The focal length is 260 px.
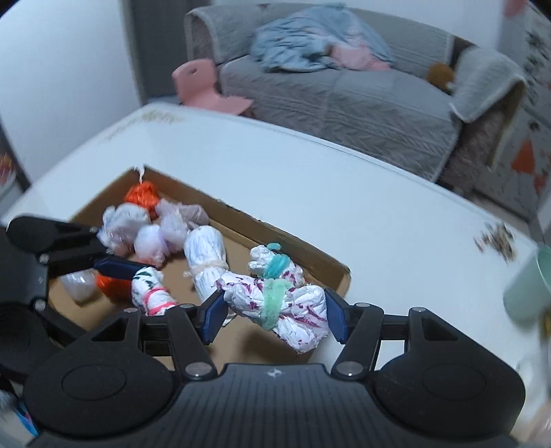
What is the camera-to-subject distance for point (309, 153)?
0.390 meters

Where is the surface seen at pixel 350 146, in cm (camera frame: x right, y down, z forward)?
(30.1, -36.6, 98.9)

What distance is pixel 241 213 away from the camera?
24.6 cm

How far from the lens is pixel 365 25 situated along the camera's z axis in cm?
90.9

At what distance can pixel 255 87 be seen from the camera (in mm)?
1004

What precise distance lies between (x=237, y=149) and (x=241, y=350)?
31.3 centimetres

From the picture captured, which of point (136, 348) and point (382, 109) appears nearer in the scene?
point (136, 348)

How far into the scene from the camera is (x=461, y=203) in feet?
1.069

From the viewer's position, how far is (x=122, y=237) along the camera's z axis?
24.1 cm

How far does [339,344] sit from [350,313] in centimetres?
13.1

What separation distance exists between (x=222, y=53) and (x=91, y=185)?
1.032 metres

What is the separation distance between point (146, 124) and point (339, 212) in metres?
0.473

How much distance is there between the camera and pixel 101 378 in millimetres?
43

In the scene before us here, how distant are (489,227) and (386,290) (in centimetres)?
23.2

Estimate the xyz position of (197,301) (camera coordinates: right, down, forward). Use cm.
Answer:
(-7.8, 6.4, 23.3)

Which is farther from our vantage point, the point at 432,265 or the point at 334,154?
the point at 334,154

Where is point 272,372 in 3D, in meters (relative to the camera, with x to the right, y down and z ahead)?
(-0.001, 0.034, 0.056)

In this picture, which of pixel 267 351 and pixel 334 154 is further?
pixel 334 154

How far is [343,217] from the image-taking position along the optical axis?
30.7 centimetres

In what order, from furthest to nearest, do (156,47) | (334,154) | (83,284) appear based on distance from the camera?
1. (156,47)
2. (334,154)
3. (83,284)

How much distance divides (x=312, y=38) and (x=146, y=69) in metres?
1.433

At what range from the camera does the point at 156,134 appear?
17.86 inches

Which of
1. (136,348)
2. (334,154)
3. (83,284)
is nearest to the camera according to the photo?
(136,348)
